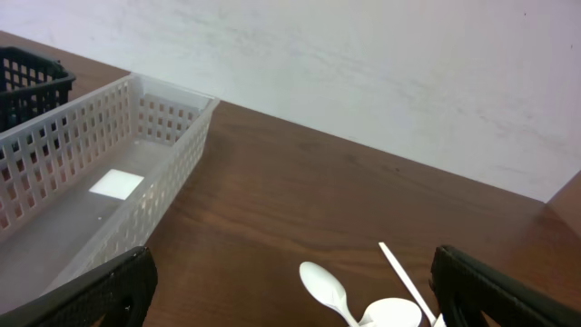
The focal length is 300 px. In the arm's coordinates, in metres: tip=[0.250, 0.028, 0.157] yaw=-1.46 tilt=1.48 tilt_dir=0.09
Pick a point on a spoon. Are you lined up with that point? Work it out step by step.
Spoon: at (325, 289)
Spot straight below the gripper: below the image
Error right in the image: about 0.081 m
Error up in the image: about 0.127 m
Image right, in the arm's axes = (cos(yaw), sin(yaw)) = (cos(-1.46), sin(-1.46)) = (0.111, -0.994)
Image up, in the arm's axes = (-sin(yaw), cos(yaw)) = (0.994, 0.111)
Move = error right * image right + error up * image up = 0.081 * (0.111, -0.994) + 0.127 * (0.994, 0.111) = (0.135, -0.066) m
Goal = tip + move = (0.250, 0.028) + (0.135, -0.066) = (0.385, -0.038) m
Length of the move = sqrt(0.135^2 + (-0.066)^2) = 0.150 m
Lined up (within 0.02 m)? 0.150 >= 0.02, so no
